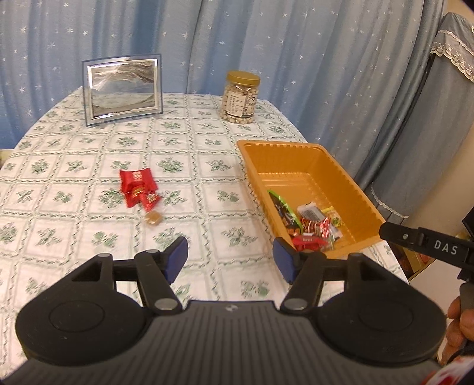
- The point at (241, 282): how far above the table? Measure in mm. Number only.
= 0
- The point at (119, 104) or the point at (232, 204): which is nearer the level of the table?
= point at (232, 204)
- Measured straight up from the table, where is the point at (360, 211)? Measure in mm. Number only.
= 46
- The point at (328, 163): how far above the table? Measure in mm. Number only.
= 55
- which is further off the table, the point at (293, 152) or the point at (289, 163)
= point at (293, 152)
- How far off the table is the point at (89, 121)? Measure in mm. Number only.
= 21
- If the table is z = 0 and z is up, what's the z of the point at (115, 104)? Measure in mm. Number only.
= 48
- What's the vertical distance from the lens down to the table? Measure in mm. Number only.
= 272
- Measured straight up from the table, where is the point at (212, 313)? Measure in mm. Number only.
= 207
